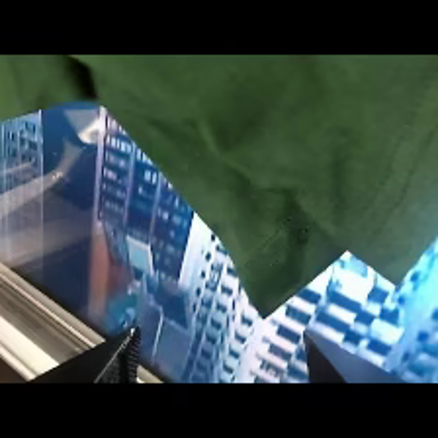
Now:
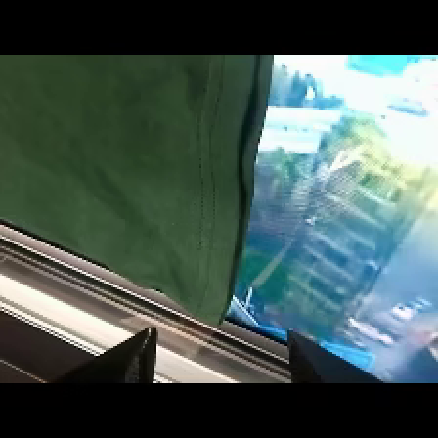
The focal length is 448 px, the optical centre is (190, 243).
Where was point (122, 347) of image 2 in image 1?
on the gripper
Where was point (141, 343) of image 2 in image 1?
on the gripper
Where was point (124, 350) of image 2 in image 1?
on the gripper
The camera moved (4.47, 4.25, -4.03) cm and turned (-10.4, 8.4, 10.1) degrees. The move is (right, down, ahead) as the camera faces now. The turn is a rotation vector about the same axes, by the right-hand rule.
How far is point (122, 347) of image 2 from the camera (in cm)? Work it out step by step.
Match in image 1: it moves with the camera, so can't triangulate
Estimated depth ~ 16.7 cm
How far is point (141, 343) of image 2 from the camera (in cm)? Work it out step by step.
Match in image 1: it moves with the camera, so can't triangulate
Estimated depth ~ 17.4 cm
